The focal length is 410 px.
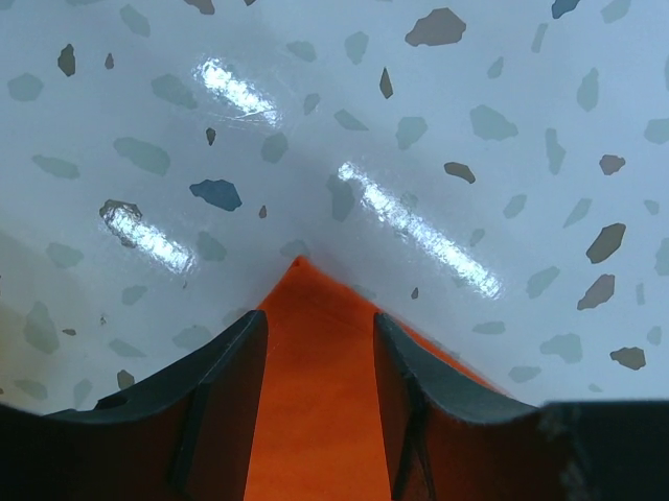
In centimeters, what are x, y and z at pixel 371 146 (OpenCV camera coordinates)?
(1.2, -4.2, 16.0)

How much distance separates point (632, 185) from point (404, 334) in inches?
5.11

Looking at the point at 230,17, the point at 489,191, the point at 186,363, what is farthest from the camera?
the point at 489,191

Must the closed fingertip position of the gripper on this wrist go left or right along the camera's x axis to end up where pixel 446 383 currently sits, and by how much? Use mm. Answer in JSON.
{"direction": "right", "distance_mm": 30}

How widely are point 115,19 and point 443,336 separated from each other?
17.8cm

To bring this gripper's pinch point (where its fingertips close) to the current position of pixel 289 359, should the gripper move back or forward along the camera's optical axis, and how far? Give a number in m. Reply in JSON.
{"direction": "forward", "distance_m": 0.028}

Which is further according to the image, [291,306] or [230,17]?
[291,306]

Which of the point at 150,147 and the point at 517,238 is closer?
the point at 150,147

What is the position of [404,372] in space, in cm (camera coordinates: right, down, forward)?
(1.4, 2.6, 9.1)

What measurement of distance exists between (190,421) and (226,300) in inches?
4.03

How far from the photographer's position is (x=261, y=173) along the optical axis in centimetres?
15.9

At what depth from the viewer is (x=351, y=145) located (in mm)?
159

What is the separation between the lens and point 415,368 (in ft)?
0.304

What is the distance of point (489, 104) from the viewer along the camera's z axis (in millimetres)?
159

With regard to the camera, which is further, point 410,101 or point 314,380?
point 314,380

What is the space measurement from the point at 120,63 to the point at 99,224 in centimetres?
6.1

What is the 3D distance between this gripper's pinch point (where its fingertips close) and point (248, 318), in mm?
27

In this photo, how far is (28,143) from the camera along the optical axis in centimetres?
14.9

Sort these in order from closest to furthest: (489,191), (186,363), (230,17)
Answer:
1. (186,363)
2. (230,17)
3. (489,191)

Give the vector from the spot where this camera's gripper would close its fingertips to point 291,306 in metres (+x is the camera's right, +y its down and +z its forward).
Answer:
(-0.013, -0.002, 0.023)

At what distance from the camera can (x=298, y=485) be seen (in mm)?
192

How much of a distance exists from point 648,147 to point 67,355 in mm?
259

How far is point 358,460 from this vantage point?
0.627 ft

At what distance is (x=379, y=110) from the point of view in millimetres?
157

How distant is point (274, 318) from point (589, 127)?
0.498 feet

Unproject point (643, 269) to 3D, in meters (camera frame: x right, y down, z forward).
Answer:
(0.136, 0.007, 0.182)

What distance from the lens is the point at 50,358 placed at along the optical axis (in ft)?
0.557
